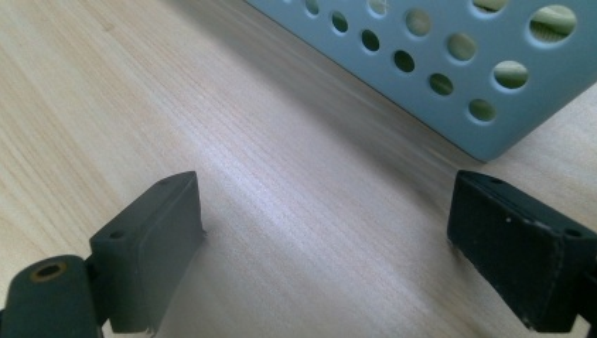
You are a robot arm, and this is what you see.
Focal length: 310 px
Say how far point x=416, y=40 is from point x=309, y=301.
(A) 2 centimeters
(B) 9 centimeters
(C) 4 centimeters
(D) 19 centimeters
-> B
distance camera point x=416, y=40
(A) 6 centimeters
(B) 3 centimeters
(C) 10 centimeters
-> C
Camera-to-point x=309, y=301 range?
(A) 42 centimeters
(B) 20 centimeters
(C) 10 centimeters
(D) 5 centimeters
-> C
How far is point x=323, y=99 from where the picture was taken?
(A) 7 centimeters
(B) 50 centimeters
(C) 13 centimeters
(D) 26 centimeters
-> C
